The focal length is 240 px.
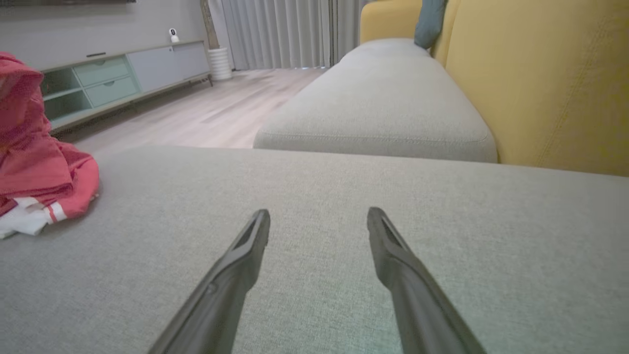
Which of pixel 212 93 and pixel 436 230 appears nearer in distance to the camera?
pixel 436 230

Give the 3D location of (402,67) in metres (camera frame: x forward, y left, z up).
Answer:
(0.978, -0.359, 0.528)

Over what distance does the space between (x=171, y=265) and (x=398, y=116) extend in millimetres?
515

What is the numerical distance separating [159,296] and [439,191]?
281mm

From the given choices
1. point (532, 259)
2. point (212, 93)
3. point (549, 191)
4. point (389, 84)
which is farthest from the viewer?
point (212, 93)

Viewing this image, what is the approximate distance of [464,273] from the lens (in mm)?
176

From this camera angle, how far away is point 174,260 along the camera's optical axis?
21.3 centimetres

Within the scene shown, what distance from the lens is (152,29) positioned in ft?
8.093

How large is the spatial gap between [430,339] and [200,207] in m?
0.270

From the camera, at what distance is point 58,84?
162.5cm

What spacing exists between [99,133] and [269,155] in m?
2.173

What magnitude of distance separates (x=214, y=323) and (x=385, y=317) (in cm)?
12.7

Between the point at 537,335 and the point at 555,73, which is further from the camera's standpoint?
the point at 555,73

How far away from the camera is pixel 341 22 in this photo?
3163 mm

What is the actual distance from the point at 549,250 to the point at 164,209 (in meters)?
0.374

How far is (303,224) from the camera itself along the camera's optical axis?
0.234 m

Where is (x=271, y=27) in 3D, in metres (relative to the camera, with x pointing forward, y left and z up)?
(3.414, 0.620, 2.422)

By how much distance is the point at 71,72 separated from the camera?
5.244ft

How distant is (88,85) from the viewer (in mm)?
1707

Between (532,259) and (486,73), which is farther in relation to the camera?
(486,73)

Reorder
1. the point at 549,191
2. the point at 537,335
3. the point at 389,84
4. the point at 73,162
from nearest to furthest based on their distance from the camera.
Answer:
the point at 537,335, the point at 549,191, the point at 73,162, the point at 389,84

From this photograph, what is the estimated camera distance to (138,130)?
5.864 feet

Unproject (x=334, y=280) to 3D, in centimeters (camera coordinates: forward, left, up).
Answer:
(18.2, -1.5, -6.3)
